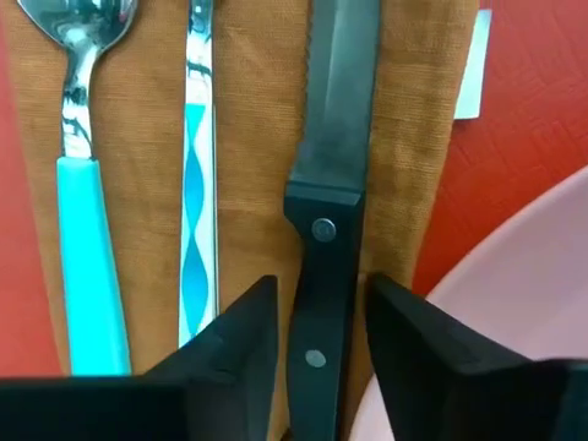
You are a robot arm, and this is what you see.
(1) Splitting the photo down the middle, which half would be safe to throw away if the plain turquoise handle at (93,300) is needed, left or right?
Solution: right
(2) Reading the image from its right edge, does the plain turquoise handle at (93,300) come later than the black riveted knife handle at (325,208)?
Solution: yes
